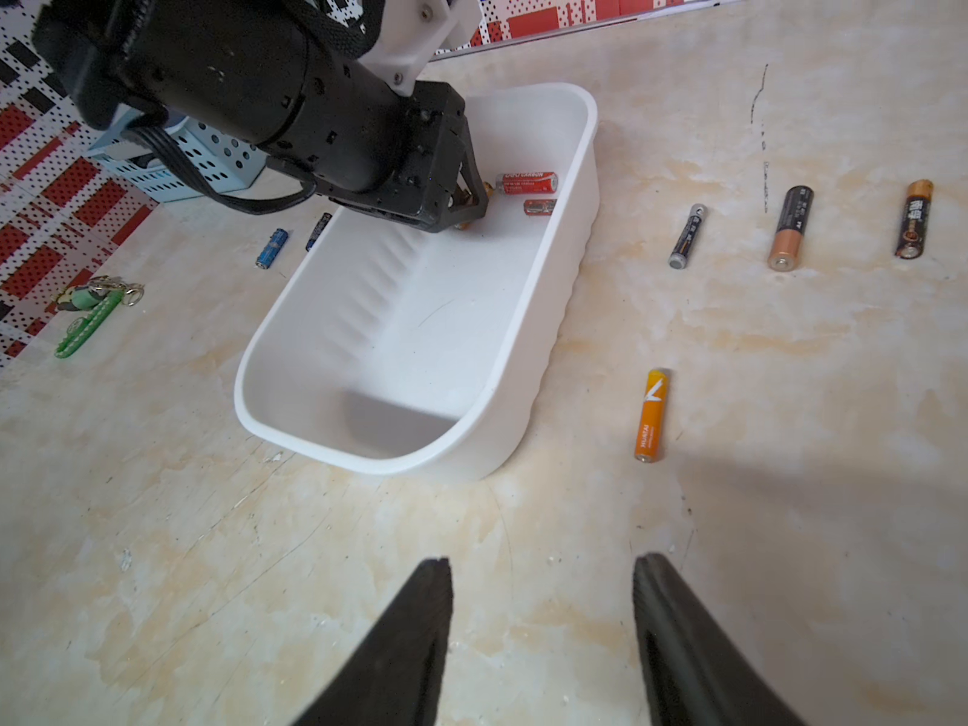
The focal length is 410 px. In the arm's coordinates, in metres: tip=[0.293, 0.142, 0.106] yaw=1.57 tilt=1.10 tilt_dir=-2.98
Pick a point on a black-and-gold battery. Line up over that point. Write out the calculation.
Black-and-gold battery: at (914, 225)
Going straight down, the gripper lands at: (607, 624)
Gap right in the picture: about 0.171 m
Gap up in the picture: about 0.157 m
Picture right, in the arm's axes = (cos(yaw), sin(yaw)) = (cos(1.57), sin(1.57)) = (0.001, 1.000)
Picture up, in the arm's axes = (-sin(yaw), cos(yaw)) = (-1.000, 0.001)
Move = gap right * picture right + gap up * picture up = 0.171 * (0.001, 1.000) + 0.157 * (-1.000, 0.001) = (-0.157, 0.171) m
Goal = tip + move = (0.293, 0.142) + (-0.157, 0.171) = (0.136, 0.313) m
Length of the move = sqrt((-0.157)^2 + 0.171^2) = 0.232 m
Lined up to begin with (within 0.02 m)? 0.232 >= 0.02, so no
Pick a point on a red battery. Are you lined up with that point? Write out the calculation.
Red battery: at (535, 183)
Going straight down, the gripper lands at: (607, 624)
Gap right in the picture: about -0.027 m
Gap up in the picture: about 0.263 m
Picture right, in the arm's axes = (cos(yaw), sin(yaw)) = (cos(1.57), sin(1.57)) = (0.001, 1.000)
Picture up, in the arm's axes = (-sin(yaw), cos(yaw)) = (-1.000, 0.001)
Move = gap right * picture right + gap up * picture up = -0.027 * (0.001, 1.000) + 0.263 * (-1.000, 0.001) = (-0.263, -0.027) m
Goal = tip + move = (0.293, 0.142) + (-0.263, -0.027) = (0.030, 0.115) m
Length of the move = sqrt((-0.263)^2 + (-0.027)^2) = 0.264 m
Lined up (within 0.02 m)? 0.264 >= 0.02, so no
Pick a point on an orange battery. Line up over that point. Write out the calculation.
Orange battery: at (656, 382)
Going straight down, the gripper lands at: (607, 624)
Gap right in the picture: about 0.035 m
Gap up in the picture: about 0.097 m
Picture right, in the arm's axes = (cos(yaw), sin(yaw)) = (cos(1.57), sin(1.57)) = (0.001, 1.000)
Picture up, in the arm's axes = (-sin(yaw), cos(yaw)) = (-1.000, 0.001)
Move = gap right * picture right + gap up * picture up = 0.035 * (0.001, 1.000) + 0.097 * (-1.000, 0.001) = (-0.097, 0.035) m
Goal = tip + move = (0.293, 0.142) + (-0.097, 0.035) = (0.196, 0.177) m
Length of the move = sqrt((-0.097)^2 + 0.035^2) = 0.103 m
Lined up to begin with (within 0.02 m)? 0.103 >= 0.02, so no
